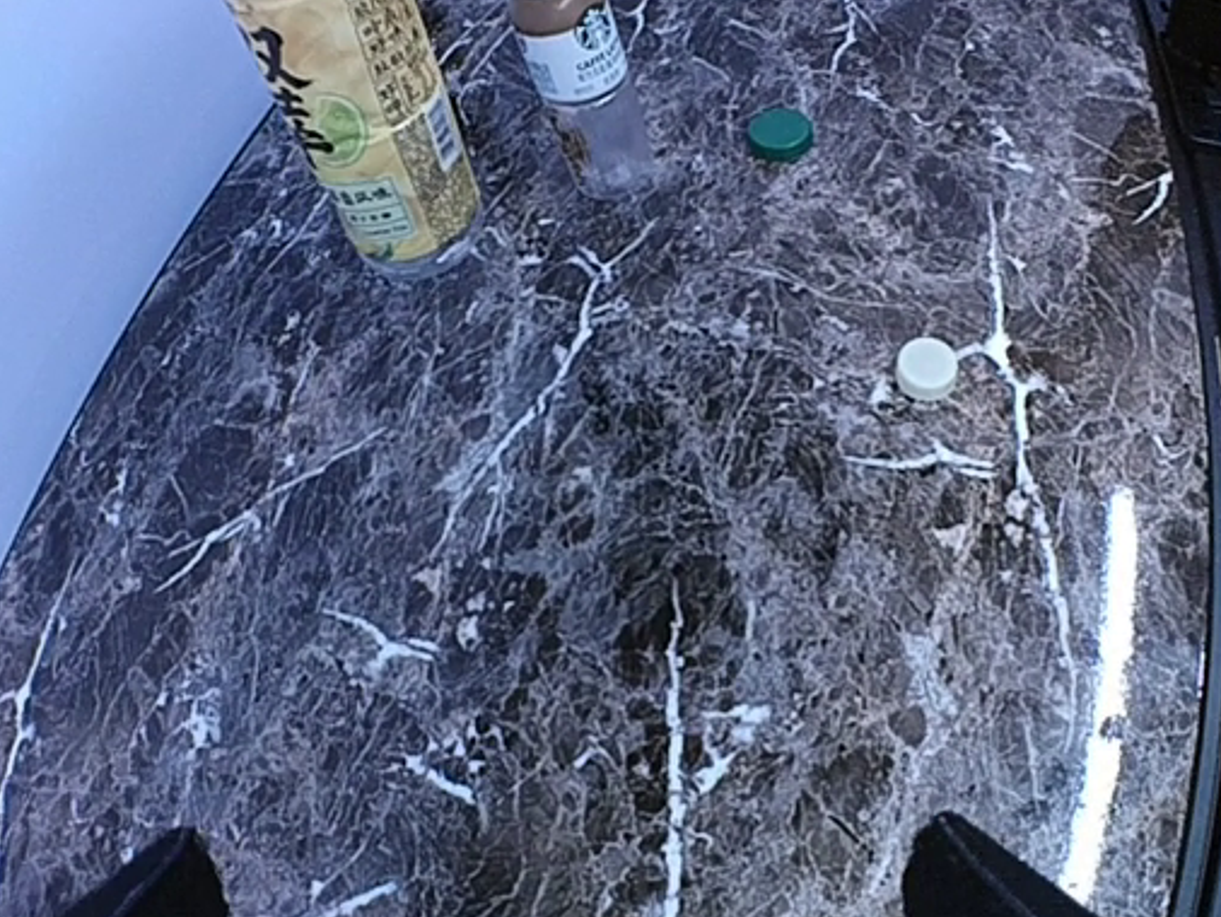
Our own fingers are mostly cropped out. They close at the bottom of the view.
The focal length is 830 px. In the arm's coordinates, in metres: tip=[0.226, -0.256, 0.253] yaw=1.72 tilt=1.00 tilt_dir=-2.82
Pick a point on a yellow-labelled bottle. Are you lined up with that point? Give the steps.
Yellow-labelled bottle: pixel (355, 88)
Where the gripper would land, going straight down: (731, 885)
Offset right in the image ≈ -0.082 m
Offset up in the image ≈ 0.252 m
Image right, in the arm's axes = (cos(yaw), sin(yaw)) = (cos(1.72), sin(1.72)) = (-0.149, 0.989)
Image up, in the arm's axes = (-sin(yaw), cos(yaw)) = (-0.989, -0.149)
Move = offset right · image right + offset up · image up = -0.082 · (-0.149, 0.989) + 0.252 · (-0.989, -0.149) = (-0.237, -0.119) m
New position = tip + move = (0.226, -0.256) + (-0.237, -0.119) = (-0.011, -0.375) m
Distance to move = √((-0.237)² + (-0.119)²) = 0.265 m
Lined up (within 0.02 m)? 0.265 ≥ 0.02, so no
